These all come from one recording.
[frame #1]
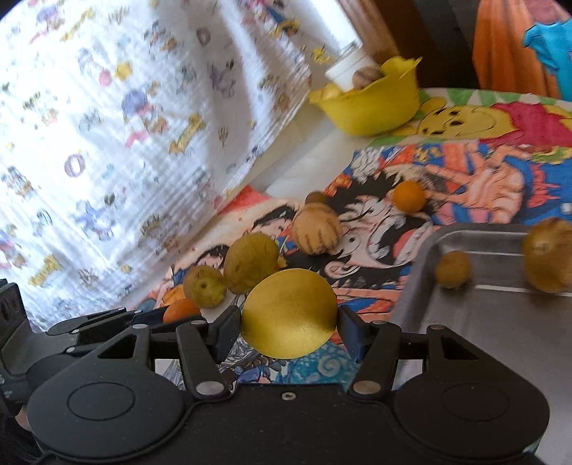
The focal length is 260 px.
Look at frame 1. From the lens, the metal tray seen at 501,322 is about 13.1 centimetres away.
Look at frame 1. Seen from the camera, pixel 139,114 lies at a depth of 29.8 centimetres.
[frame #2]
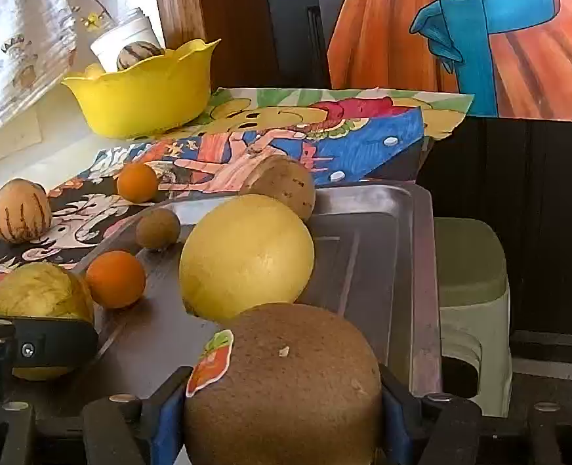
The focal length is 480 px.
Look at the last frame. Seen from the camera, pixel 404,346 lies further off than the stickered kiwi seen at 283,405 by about 8.3 centimetres.
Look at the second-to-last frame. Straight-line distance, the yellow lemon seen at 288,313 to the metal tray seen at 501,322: 14.3 centimetres.
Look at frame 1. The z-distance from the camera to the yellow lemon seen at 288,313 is 12.6 centimetres.
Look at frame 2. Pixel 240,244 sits 19.7 centimetres from the camera.
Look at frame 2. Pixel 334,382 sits 10.4 centimetres from the camera.
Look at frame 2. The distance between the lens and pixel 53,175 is 53.0 centimetres.
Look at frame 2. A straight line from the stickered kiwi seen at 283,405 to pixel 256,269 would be 9.8 centimetres long.
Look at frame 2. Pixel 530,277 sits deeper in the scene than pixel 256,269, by 70.4 centimetres.
